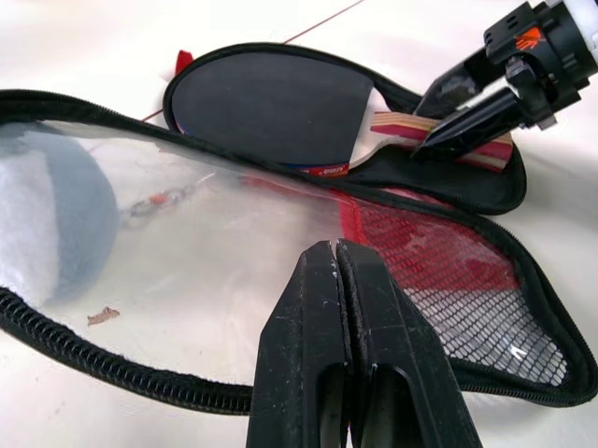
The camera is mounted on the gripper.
Relative to the camera, the point at (391, 77) is deeper than the point at (496, 314) by 5.5 inches.
Relative to the camera, the point at (258, 116) is deeper than the point at (573, 371) by 3.8 inches.
The depth of the point at (516, 217) is 9.1 inches.
The point at (424, 223) is at a depth of 8.1 inches.
The distance from the camera to the point at (583, 73) is 7.3 inches.
